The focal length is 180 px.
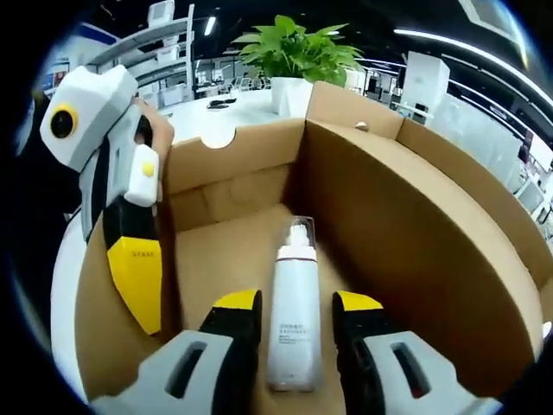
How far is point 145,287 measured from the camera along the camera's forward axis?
0.194 ft

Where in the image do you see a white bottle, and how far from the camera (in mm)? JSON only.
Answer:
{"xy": [294, 320], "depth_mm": 85}

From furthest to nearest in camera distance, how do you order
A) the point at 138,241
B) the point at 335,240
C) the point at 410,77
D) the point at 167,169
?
the point at 410,77 → the point at 335,240 → the point at 167,169 → the point at 138,241

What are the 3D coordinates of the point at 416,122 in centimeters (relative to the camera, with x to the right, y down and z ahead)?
(16.5, -11.6, 17.4)

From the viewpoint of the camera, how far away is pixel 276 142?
143 millimetres

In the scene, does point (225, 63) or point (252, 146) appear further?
point (225, 63)

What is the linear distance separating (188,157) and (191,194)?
0.035 m

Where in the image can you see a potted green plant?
[298,47]

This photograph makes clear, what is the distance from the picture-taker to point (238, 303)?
0.088 m

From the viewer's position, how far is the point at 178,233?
15.7cm

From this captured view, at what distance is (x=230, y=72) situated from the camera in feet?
10.984

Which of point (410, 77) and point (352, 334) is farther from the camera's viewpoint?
point (410, 77)

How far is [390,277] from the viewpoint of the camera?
0.096 m

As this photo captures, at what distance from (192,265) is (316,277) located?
10.3 cm

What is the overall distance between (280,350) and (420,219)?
98 mm

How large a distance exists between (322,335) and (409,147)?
9.08 inches

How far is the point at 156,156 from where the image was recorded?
0.268 ft

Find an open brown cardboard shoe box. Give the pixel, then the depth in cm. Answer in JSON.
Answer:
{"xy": [415, 199], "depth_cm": 7.3}

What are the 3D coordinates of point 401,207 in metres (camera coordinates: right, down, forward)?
(0.058, -0.002, 0.082)

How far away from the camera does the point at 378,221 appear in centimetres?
10.0
